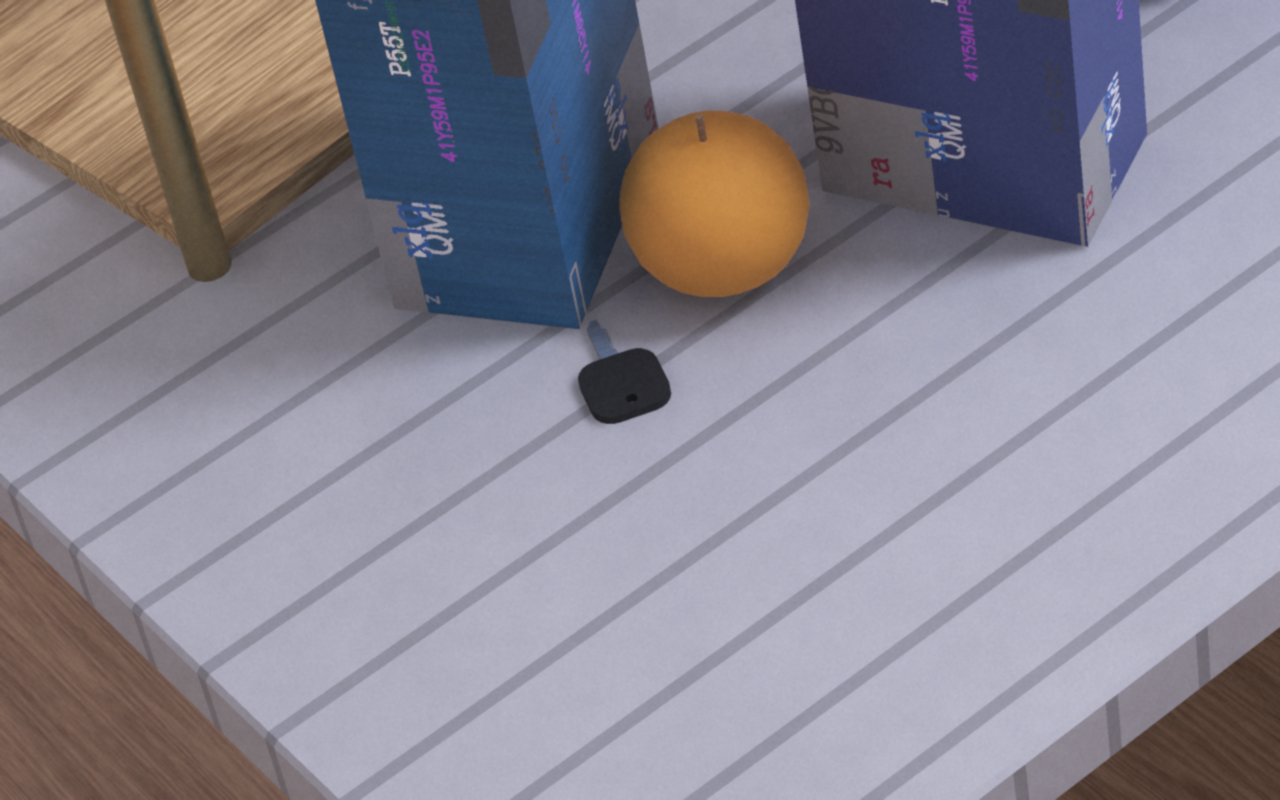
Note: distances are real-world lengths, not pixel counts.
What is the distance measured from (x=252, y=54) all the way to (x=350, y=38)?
185 millimetres

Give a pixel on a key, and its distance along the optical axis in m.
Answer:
(621, 380), 1.311 m

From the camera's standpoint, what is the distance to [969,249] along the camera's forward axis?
133.6cm

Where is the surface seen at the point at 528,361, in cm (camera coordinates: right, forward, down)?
(-3.7, 132.8, -1.3)

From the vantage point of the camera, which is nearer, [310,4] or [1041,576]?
[1041,576]

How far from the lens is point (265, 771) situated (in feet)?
4.110

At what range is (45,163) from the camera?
143.3 cm

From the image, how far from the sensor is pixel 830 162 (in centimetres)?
135.3

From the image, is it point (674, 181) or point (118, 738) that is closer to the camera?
point (674, 181)

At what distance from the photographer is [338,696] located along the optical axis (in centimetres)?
123.7

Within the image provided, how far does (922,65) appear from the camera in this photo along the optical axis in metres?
1.300

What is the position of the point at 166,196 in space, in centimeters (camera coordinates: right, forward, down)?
(-16.1, 135.2, -6.9)

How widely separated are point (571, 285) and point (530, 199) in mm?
40

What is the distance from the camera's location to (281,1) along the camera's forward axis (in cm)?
146.1

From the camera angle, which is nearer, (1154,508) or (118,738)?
(1154,508)

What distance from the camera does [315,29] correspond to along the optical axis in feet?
4.747

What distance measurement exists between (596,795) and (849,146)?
0.266m

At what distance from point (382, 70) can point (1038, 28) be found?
21.0 cm
